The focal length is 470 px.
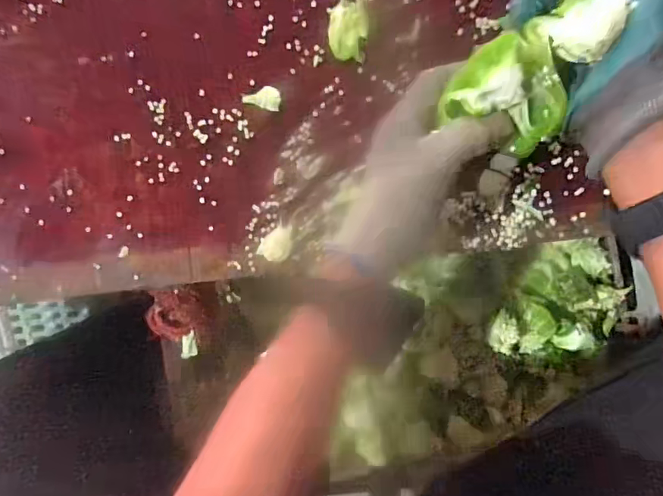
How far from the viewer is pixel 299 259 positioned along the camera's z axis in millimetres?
410

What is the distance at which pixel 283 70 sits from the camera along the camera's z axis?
42.9 cm

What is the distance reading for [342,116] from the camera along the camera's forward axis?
0.416 m

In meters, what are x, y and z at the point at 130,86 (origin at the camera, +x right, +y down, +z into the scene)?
(-0.184, -0.146, 0.452)

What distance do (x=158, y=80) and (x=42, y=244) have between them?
7.34 inches

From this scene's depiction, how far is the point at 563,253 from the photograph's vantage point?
20.19 inches

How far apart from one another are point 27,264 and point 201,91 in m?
0.231

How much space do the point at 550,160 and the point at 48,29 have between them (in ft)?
1.551

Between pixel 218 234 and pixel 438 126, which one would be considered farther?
pixel 218 234

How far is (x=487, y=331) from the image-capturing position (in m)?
0.485

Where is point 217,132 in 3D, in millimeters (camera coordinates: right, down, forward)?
(-101, -101, 434)

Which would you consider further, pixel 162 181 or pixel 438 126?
pixel 162 181

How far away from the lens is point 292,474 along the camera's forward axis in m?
0.285

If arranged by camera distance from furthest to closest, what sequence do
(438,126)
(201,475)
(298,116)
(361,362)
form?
(298,116), (361,362), (438,126), (201,475)

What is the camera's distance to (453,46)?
15.97 inches

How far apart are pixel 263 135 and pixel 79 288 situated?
0.219 m

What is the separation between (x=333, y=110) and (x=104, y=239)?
0.239 metres

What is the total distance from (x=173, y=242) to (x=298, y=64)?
0.193 metres

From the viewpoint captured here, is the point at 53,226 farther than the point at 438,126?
Yes

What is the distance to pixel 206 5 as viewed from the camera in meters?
0.446

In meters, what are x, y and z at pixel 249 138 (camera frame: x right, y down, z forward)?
(-0.072, -0.096, 0.430)

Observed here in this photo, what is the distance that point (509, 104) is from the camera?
0.314 m

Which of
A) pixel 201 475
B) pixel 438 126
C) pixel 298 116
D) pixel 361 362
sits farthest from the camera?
pixel 298 116
